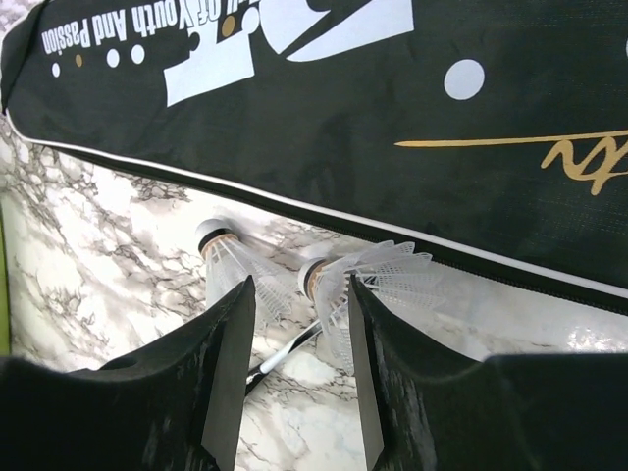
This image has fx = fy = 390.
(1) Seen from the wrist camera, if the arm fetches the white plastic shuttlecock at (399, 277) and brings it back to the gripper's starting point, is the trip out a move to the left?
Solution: no
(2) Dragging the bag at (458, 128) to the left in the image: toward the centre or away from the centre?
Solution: toward the centre
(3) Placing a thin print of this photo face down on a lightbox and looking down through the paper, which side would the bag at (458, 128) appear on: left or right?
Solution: left
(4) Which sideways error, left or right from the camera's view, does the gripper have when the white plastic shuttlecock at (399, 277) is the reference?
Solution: left
